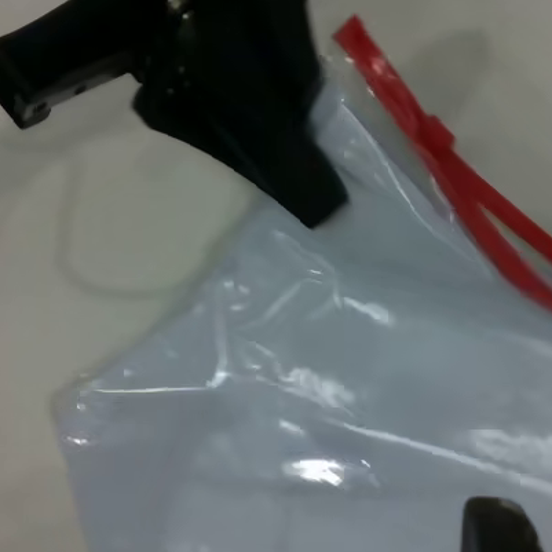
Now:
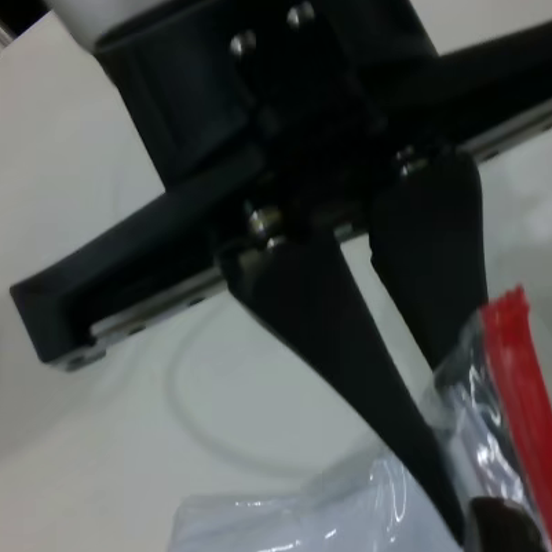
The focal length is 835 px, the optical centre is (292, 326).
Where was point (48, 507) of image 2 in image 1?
out of view
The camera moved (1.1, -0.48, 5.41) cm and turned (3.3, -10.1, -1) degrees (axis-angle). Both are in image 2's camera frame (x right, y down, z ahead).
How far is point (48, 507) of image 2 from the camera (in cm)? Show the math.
Same point in image 1: out of view, so can't triangulate
Estimated depth ≈ 35.9 cm
